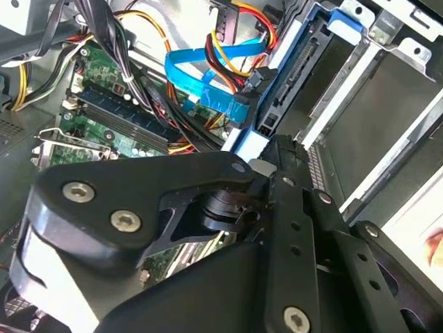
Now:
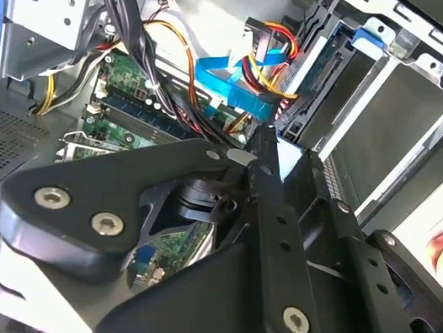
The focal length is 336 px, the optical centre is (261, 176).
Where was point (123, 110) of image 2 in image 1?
[100, 105]
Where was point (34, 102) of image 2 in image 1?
[10, 98]
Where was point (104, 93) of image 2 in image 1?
[80, 88]
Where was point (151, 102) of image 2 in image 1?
[129, 97]
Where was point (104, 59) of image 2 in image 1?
[80, 52]
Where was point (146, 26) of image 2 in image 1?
[121, 16]
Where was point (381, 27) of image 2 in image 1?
[359, 8]
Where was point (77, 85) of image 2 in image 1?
[52, 80]
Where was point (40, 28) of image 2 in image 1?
out of view
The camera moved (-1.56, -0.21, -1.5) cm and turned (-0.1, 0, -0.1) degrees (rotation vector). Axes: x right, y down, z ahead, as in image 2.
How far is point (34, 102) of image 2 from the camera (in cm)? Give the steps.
In image 1: (10, 98)
Lens distortion: too large to triangulate
Depth ≈ 35.1 cm
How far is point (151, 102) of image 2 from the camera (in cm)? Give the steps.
In image 1: (129, 97)
Lens distortion: small
With the camera's turn undone = (129, 97) rotated by (0.1, 0, 0.1) degrees = (129, 96)
Disparity in x = 129 - 151 = -22 px
Pixels from centre = 129 - 261 = -132 px
Depth = (focal length × move right - pixels from centre × move ahead) / disparity = (336 × (-1.56) - (-132) × (-1.5)) / (-22) = (-524.16 - 198) / (-22) = -722.16 / (-22) = 32.8 cm
